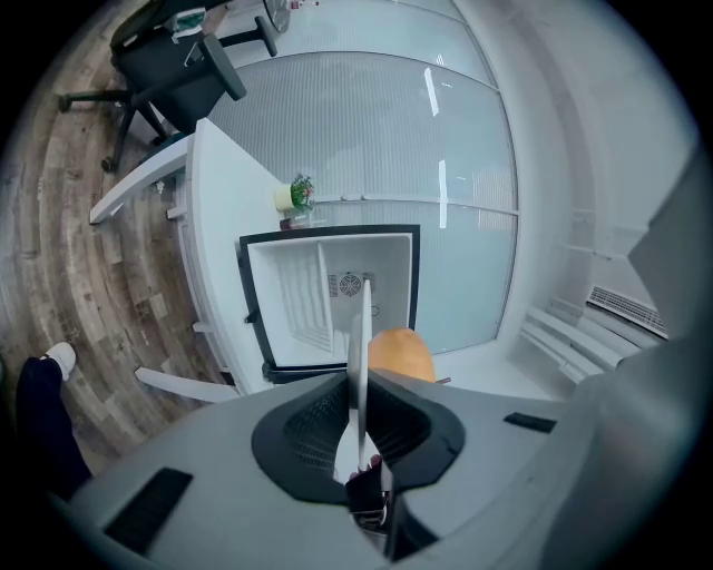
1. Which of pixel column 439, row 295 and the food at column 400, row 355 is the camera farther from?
Pixel column 439, row 295
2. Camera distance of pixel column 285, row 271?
56.8 centimeters
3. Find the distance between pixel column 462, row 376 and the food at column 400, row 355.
151.3 centimeters
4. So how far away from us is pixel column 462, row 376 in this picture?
115.6 centimeters
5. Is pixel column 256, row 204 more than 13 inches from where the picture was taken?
Yes
